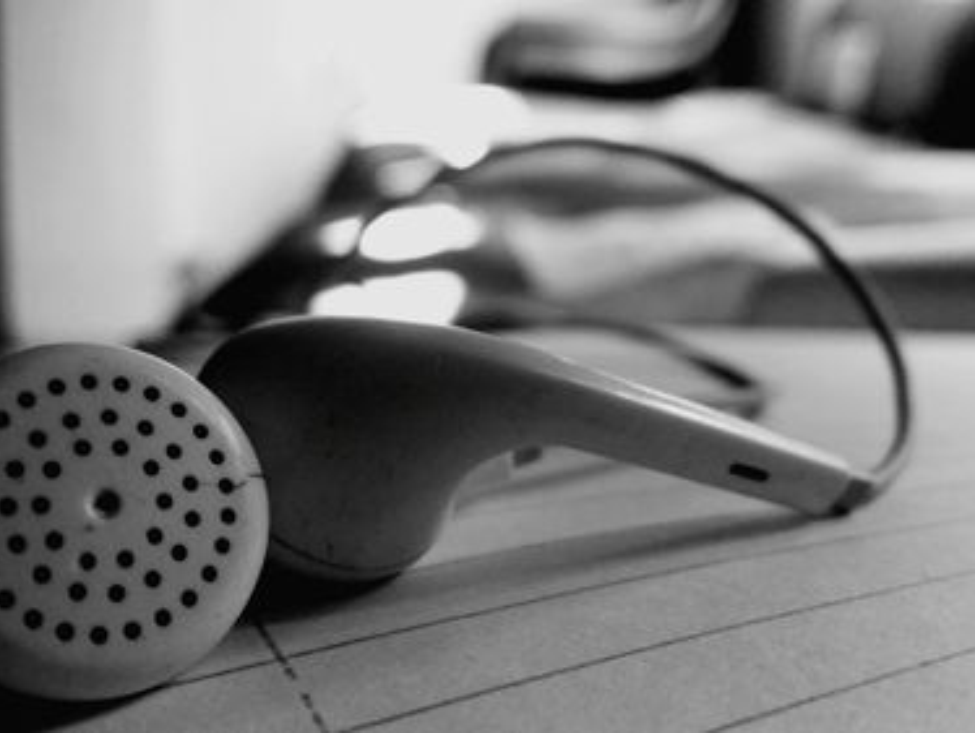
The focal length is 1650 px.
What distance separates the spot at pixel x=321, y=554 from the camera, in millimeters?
Roughly 81 mm from the viewpoint.

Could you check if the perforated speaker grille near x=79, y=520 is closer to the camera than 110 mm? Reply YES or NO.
YES

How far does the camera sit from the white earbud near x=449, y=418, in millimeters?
It's roughly 82 mm from the lens.

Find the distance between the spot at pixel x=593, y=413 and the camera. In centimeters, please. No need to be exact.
Somewhere near 8 cm.

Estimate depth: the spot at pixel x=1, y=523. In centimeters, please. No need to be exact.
Roughly 7 cm.

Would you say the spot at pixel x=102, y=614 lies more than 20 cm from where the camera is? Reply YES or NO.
NO

